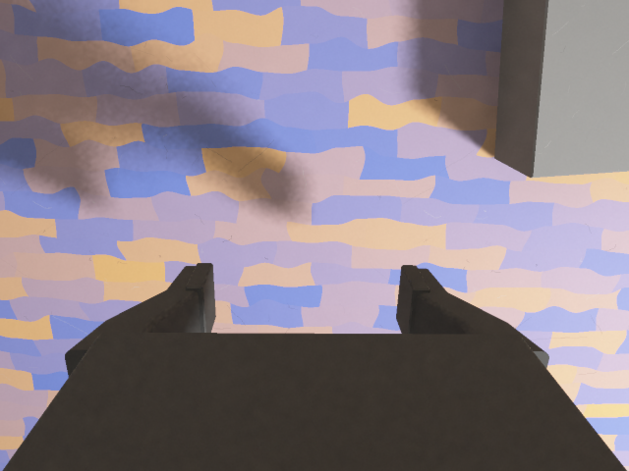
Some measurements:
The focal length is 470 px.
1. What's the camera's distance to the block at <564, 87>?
154 millimetres
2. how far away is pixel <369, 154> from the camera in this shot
201 millimetres
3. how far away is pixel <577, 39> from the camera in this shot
149 millimetres
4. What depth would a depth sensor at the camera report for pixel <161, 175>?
205 millimetres
